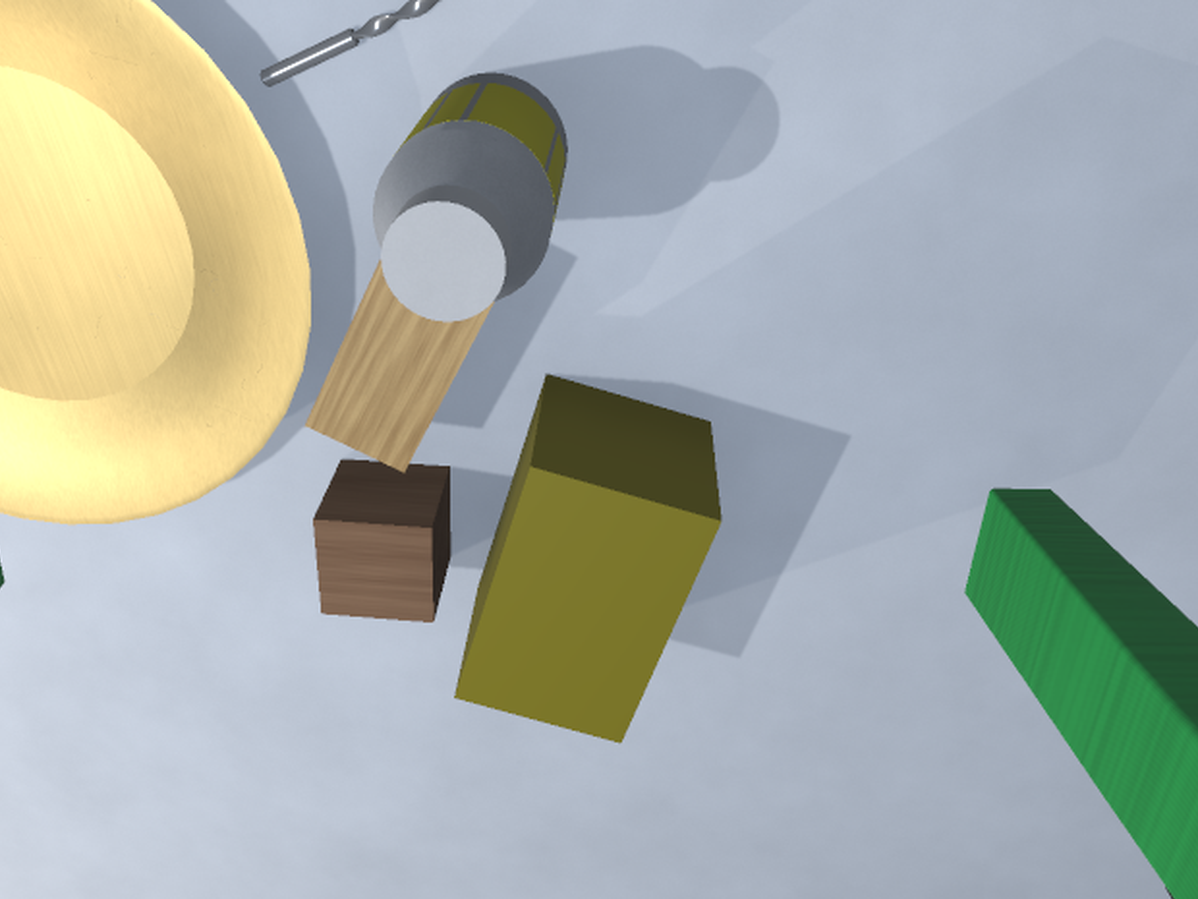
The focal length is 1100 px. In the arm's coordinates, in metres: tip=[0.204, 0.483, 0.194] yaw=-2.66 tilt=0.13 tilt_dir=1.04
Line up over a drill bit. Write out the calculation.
Drill bit: at (341, 43)
Spot straight below the gripper: (589, 70)
Error right in the picture ≈ -0.075 m
Error up in the picture ≈ 0.005 m
Picture right, in the arm's axes = (cos(yaw), sin(yaw)) = (cos(-2.66), sin(-2.66)) = (-0.886, -0.463)
Picture up, in the arm's axes = (-sin(yaw), cos(yaw)) = (0.463, -0.886)
Move = error right * picture right + error up * picture up = -0.075 * (-0.886, -0.463) + 0.005 * (0.463, -0.886) = (0.069, 0.030) m
Goal = tip + move = (0.204, 0.483) + (0.069, 0.030) = (0.273, 0.513) m
Distance to move = sqrt(0.069^2 + 0.030^2) = 0.075 m
Lined up before the move (within 0.02 m)? 0.075 >= 0.02, so no
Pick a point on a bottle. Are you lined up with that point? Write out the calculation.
Bottle: at (470, 198)
Spot straight below the gripper: (589, 70)
Error right in the picture ≈ -0.023 m
Error up in the picture ≈ -0.013 m
Picture right, in the arm's axes = (cos(yaw), sin(yaw)) = (cos(-2.66), sin(-2.66)) = (-0.886, -0.463)
Picture up, in the arm's axes = (-sin(yaw), cos(yaw)) = (0.463, -0.886)
Move = error right * picture right + error up * picture up = -0.023 * (-0.886, -0.463) + (-0.013) * (0.463, -0.886) = (0.014, 0.022) m
Goal = tip + move = (0.204, 0.483) + (0.014, 0.022) = (0.218, 0.505) m
Distance to move = sqrt(0.014^2 + 0.022^2) = 0.026 m
Lined up (within 0.02 m)? 0.026 >= 0.02, so no
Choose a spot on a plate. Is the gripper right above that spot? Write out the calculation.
Plate: at (6, 242)
Spot straight below the gripper: (589, 70)
Error right in the picture ≈ -0.195 m
Error up in the picture ≈ -0.065 m
Picture right, in the arm's axes = (cos(yaw), sin(yaw)) = (cos(-2.66), sin(-2.66)) = (-0.886, -0.463)
Picture up, in the arm's axes = (-sin(yaw), cos(yaw)) = (0.463, -0.886)
Move = error right * picture right + error up * picture up = -0.195 * (-0.886, -0.463) + (-0.065) * (0.463, -0.886) = (0.143, 0.148) m
Goal = tip + move = (0.204, 0.483) + (0.143, 0.148) = (0.347, 0.631) m
Distance to move = sqrt(0.143^2 + 0.148^2) = 0.206 m
Lined up (within 0.02 m)? 0.206 >= 0.02, so no
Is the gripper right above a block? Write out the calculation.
Block: at (391, 376)
Spot straight below the gripper: (589, 70)
Error right in the picture ≈ -0.056 m
Error up in the picture ≈ -0.090 m
Picture right, in the arm's axes = (cos(yaw), sin(yaw)) = (cos(-2.66), sin(-2.66)) = (-0.886, -0.463)
Picture up, in the arm's axes = (-sin(yaw), cos(yaw)) = (0.463, -0.886)
Move = error right * picture right + error up * picture up = -0.056 * (-0.886, -0.463) + (-0.090) * (0.463, -0.886) = (0.008, 0.106) m
Goal = tip + move = (0.204, 0.483) + (0.008, 0.106) = (0.212, 0.589) m
Distance to move = sqrt(0.008^2 + 0.106^2) = 0.106 m
Lined up (within 0.02 m)? 0.106 >= 0.02, so no
